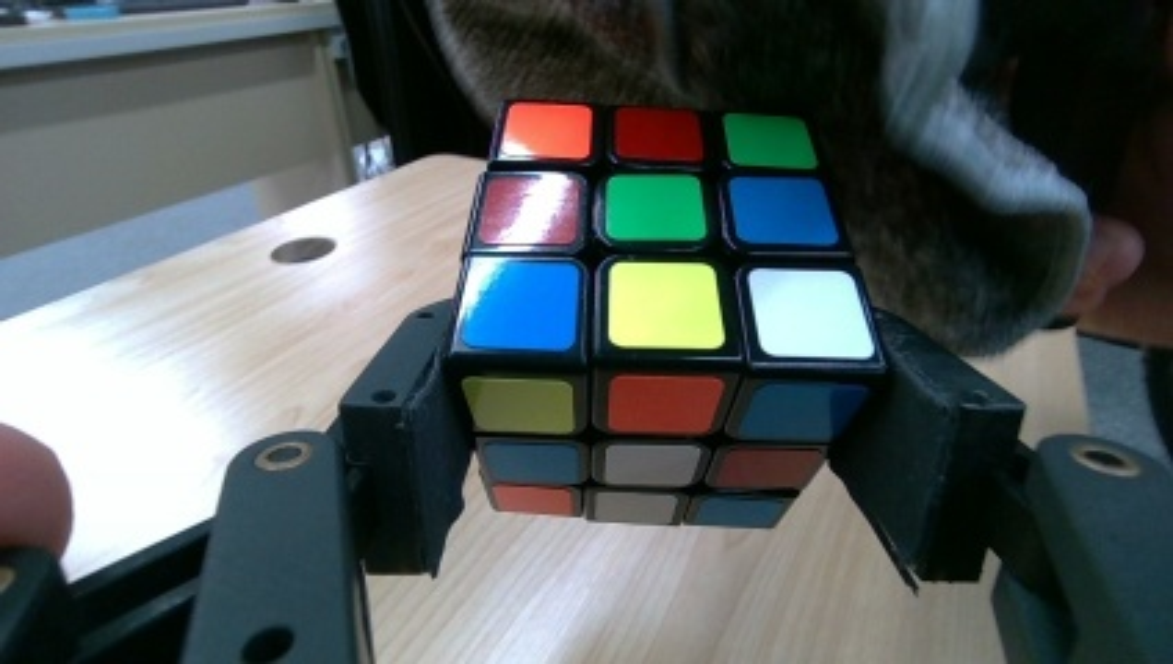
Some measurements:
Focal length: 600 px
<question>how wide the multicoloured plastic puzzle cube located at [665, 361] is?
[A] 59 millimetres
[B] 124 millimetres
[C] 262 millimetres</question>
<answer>A</answer>
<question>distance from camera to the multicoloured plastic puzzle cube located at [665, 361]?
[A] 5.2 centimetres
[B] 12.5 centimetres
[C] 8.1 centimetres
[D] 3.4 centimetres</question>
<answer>C</answer>
